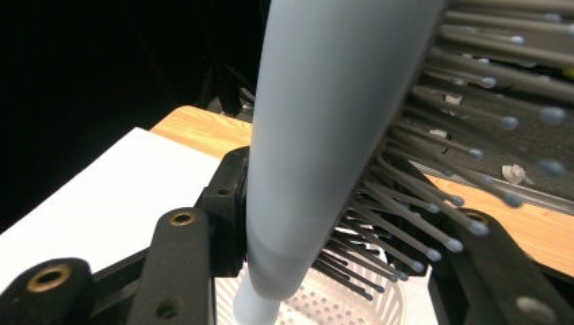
Need depth of the basket at (339, 306) from the camera. In inches, please. Digits only.
=> 10.2
What's the camera's distance to the spot at (171, 188)? In inches, please. Digits only.
=> 15.6
the spot at (95, 91) further than 60 inches from cam
=> No.
dist the basket at (339, 306) to the spot at (61, 161)? In inches, please. Digits only.
=> 43.9
How far does the spot at (61, 161) lie from the point of view of this shot? In inches, please. Digits only.
=> 39.5
